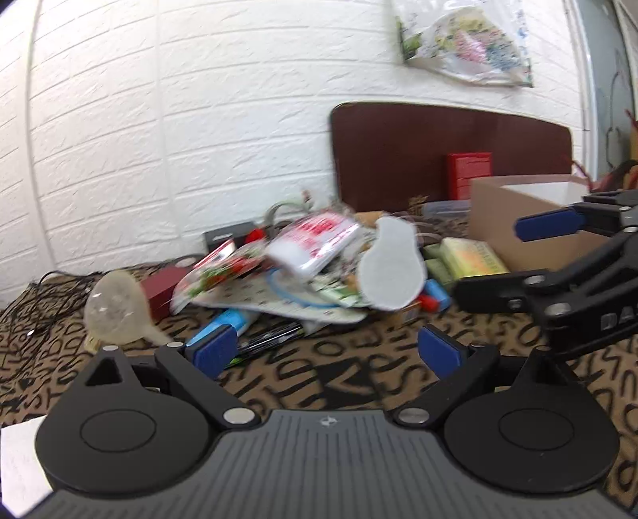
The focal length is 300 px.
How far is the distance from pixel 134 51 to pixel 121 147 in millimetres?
185

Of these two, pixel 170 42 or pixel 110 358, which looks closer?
pixel 110 358

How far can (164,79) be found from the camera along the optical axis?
15.55 inches

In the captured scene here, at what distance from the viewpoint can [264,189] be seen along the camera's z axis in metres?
0.52

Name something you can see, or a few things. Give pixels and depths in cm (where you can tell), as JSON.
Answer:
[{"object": "floral plastic bag", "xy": [466, 40], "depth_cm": 48.6}, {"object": "clear funnel", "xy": [117, 307]}, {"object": "yellow box", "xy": [472, 257]}, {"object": "pink-printed plastic pack", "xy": [315, 243]}, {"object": "grey insole", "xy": [392, 275]}, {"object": "cardboard box", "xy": [518, 211]}]

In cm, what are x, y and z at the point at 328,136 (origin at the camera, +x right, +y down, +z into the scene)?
(0.2, -23.3, 52.6)

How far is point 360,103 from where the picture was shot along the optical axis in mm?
511

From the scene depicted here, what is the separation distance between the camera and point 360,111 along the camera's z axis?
20.27 inches

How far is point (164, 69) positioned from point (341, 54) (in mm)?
331

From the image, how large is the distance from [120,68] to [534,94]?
1.06 meters

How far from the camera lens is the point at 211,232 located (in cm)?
48.0

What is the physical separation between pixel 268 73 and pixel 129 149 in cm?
28.1

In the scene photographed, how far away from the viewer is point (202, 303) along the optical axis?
259 millimetres

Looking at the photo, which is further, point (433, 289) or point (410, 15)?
point (410, 15)

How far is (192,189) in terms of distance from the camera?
481 millimetres

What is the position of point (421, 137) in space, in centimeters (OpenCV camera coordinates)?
(19.6, -25.7, 56.3)

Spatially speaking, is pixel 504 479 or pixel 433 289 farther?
pixel 433 289

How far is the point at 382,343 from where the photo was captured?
0.665ft
